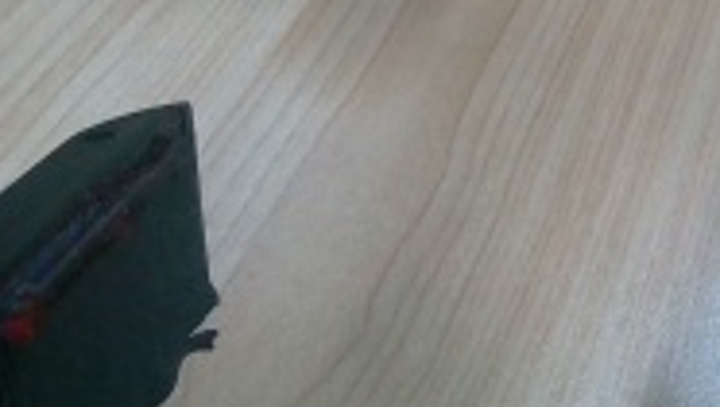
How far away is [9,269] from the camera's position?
0.225ft

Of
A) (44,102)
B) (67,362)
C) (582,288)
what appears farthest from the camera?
(44,102)

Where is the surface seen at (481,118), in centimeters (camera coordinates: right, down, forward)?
(2.2, -1.5, 15.0)

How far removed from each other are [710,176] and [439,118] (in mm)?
49

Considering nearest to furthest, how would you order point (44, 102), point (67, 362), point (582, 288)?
point (67, 362), point (582, 288), point (44, 102)

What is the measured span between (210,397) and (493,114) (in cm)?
6.7

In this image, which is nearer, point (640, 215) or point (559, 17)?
point (640, 215)

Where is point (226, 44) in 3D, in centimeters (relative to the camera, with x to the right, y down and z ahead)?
(-2.5, -3.0, 16.1)

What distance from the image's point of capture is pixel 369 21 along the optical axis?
0.535 feet

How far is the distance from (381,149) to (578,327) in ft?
0.149

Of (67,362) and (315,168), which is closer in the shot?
(67,362)

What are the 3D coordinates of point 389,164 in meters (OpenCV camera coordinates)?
(0.005, -0.007, 0.145)

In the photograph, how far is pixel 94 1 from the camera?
16.7cm

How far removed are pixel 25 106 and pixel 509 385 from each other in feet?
0.314

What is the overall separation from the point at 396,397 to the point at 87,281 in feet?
0.198

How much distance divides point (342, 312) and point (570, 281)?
36mm

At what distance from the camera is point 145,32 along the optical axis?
16.3 cm

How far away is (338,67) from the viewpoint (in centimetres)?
15.7

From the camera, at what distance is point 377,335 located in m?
0.129

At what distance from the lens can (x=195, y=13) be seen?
0.541 ft

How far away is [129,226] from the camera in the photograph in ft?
0.271

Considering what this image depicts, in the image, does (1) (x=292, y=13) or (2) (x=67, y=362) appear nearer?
(2) (x=67, y=362)

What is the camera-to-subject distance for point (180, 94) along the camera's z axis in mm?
155
